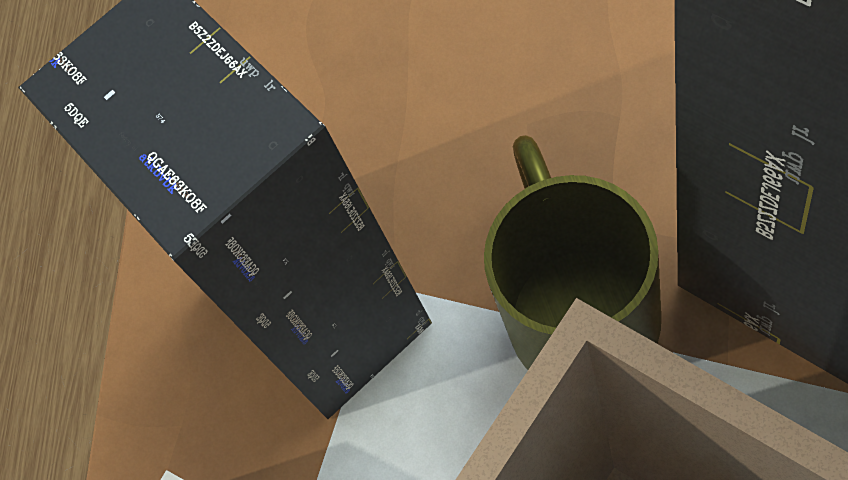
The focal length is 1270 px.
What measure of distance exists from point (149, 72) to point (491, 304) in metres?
0.210

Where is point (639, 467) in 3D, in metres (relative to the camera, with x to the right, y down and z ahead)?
(0.084, 0.089, 0.495)

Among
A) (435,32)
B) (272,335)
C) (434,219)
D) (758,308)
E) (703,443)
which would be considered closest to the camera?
(703,443)

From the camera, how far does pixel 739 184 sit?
42.9 centimetres

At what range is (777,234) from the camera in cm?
44.4

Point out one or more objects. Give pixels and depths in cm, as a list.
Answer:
- box (235, 190): 39.6 cm

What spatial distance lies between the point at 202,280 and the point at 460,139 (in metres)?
0.222

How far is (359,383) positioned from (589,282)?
0.111 m

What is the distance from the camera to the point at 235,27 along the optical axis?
0.655 metres

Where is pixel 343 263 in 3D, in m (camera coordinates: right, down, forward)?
(-0.030, 0.009, 0.472)

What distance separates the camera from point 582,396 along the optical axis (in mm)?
410

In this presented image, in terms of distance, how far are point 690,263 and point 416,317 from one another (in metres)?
0.120

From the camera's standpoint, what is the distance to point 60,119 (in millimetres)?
419

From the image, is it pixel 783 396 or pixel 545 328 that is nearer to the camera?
pixel 545 328

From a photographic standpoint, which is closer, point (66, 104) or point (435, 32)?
point (66, 104)

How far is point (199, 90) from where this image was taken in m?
0.414

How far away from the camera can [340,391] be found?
1.805 ft

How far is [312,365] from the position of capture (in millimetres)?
513
